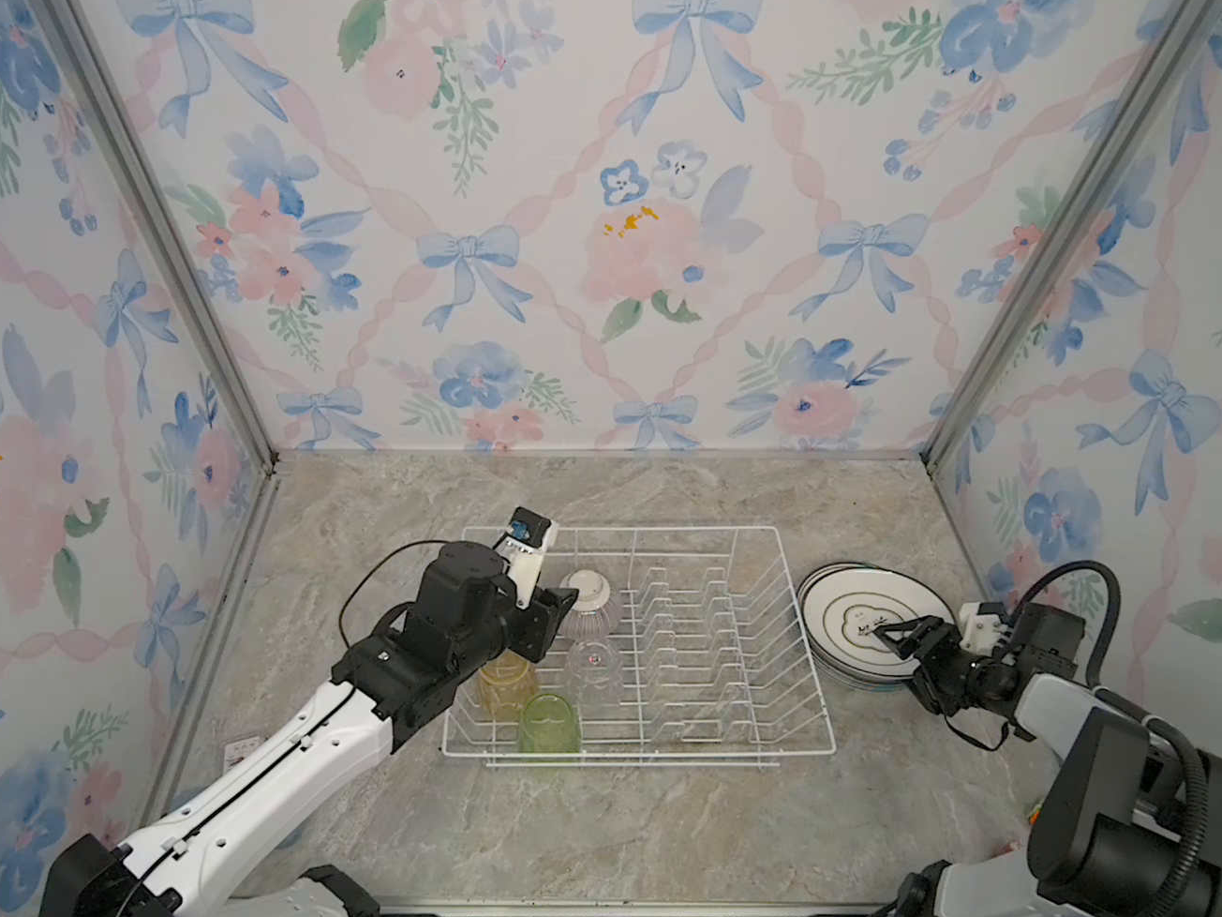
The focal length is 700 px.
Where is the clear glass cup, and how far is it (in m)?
(593, 667), 0.854 m
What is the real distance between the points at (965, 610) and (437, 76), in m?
0.913
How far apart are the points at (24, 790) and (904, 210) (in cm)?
123.5
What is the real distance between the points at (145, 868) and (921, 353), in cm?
116.9
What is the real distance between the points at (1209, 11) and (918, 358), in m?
0.482
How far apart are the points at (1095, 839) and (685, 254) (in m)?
0.809
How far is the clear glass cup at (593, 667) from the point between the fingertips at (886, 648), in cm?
39.8
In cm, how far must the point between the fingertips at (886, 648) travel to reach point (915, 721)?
10.4
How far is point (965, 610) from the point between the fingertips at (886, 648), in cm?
10.6
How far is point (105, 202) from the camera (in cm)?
84.3
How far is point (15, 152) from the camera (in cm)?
69.6
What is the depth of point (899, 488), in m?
1.187
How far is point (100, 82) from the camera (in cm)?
78.6
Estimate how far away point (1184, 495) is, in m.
0.768
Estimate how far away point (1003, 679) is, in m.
0.690
